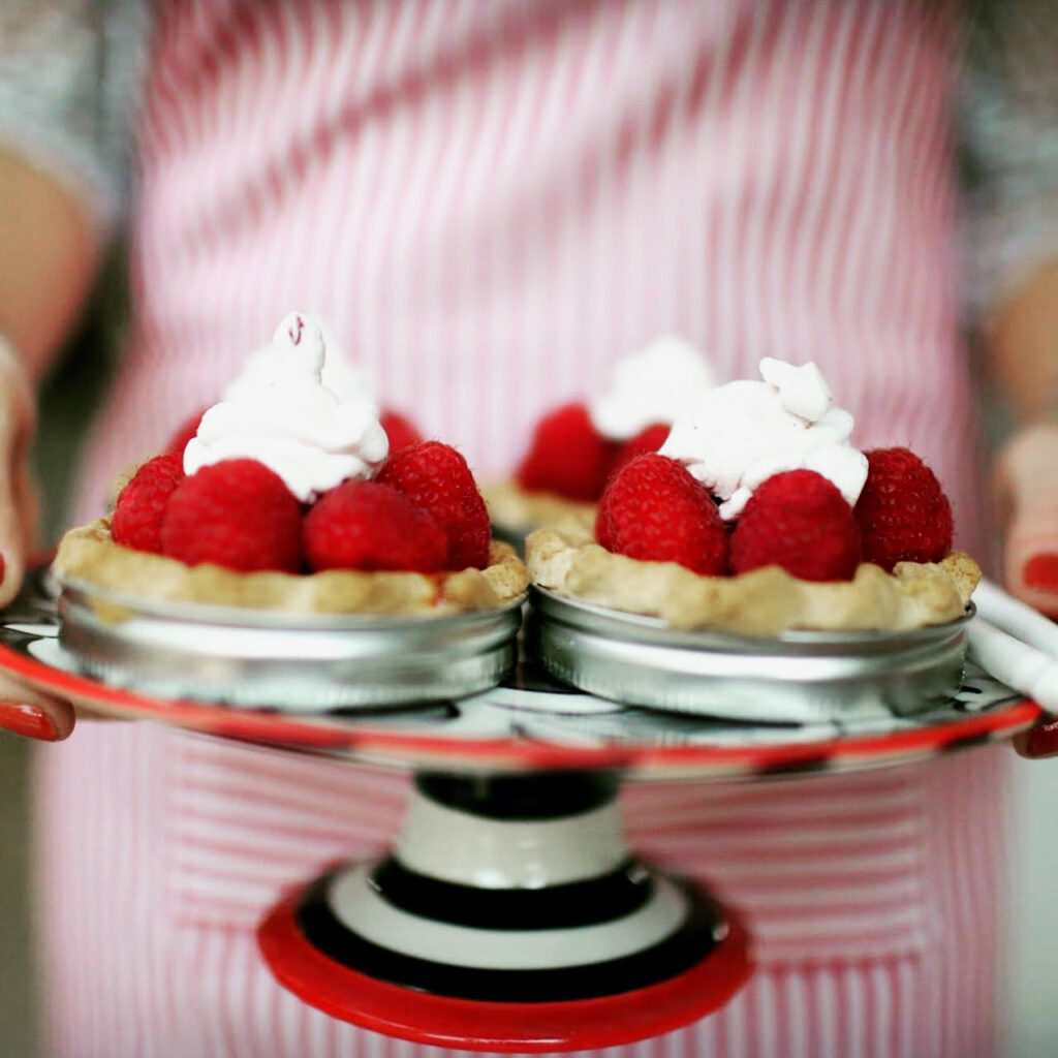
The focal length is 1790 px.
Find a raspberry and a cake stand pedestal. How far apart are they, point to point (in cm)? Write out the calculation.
Raspberry: pixel (372, 531), depth ~ 28.7 cm
Cake stand pedestal: pixel (508, 924), depth ~ 29.2 cm
Gap across the image ~ 6.7 cm
Depth gap = 29.2 - 28.7 = 0.5 cm
Straight-line distance = sqrt(gap across the image**2 + depth gap**2) = sqrt(6.7**2 + 0.5**2) = 6.7 cm
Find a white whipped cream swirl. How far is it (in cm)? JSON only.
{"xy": [767, 435], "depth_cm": 31.3}
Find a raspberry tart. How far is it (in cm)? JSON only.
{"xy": [300, 510], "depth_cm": 29.8}
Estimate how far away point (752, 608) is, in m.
0.282
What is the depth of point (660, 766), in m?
0.250
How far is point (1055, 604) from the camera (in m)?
0.336
